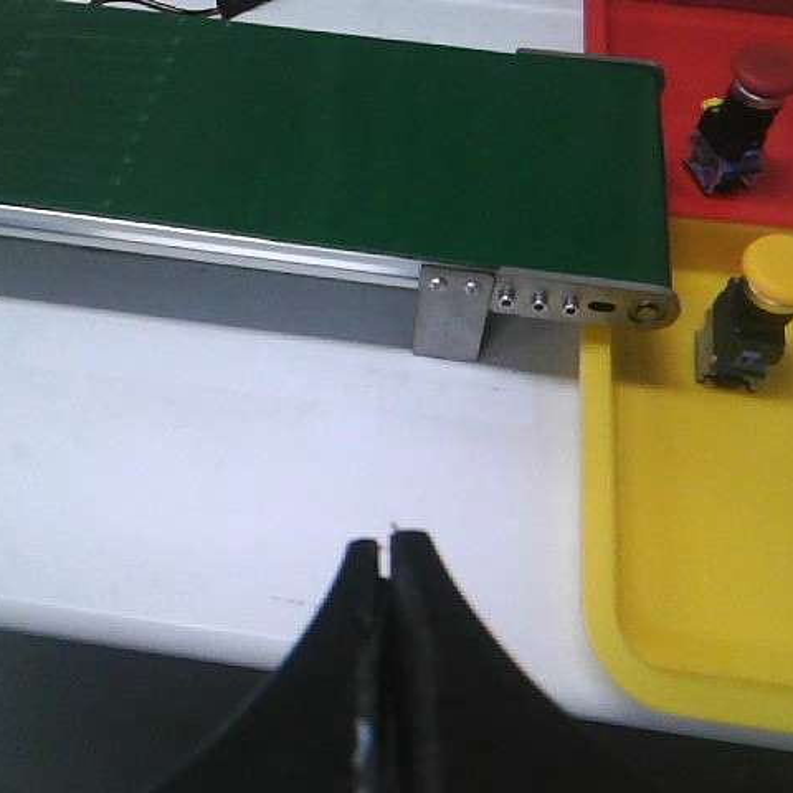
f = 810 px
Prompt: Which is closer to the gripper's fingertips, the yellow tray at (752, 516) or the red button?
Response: The yellow tray.

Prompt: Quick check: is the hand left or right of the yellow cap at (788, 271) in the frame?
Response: Left.

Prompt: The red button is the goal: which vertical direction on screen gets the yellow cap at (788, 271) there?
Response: Up.

